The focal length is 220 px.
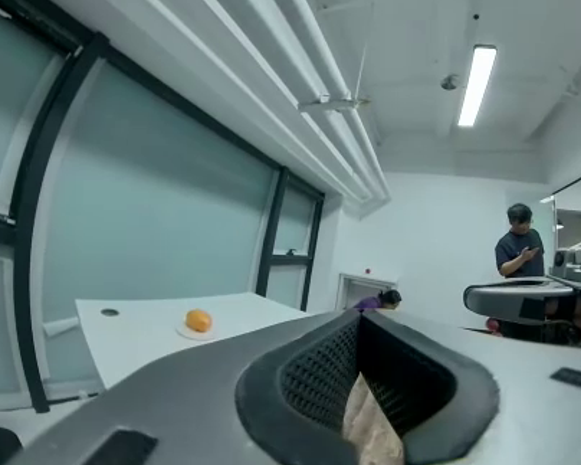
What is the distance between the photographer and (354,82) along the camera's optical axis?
7.662 feet

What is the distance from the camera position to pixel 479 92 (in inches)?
52.28

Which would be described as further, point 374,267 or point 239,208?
point 374,267

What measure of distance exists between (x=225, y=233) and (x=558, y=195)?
4.581 metres

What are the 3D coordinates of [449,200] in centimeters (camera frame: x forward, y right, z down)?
(279.3, 249.5, -46.2)

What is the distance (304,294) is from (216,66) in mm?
2634

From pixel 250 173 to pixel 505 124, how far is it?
3.930m

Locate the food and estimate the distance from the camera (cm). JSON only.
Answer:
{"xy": [199, 321], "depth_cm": 76.5}

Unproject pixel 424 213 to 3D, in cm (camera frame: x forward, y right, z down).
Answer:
(299.8, 212.4, -26.4)

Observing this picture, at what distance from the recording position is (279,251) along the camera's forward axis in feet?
8.024

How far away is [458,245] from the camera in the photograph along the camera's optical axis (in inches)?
105.02

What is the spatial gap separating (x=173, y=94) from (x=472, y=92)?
8.529ft

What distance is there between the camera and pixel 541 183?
6.271 feet

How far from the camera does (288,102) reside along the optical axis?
1.424 m

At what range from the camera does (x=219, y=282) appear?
1817mm

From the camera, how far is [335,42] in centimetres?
176.3

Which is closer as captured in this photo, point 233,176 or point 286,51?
point 286,51

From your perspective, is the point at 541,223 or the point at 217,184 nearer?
the point at 217,184
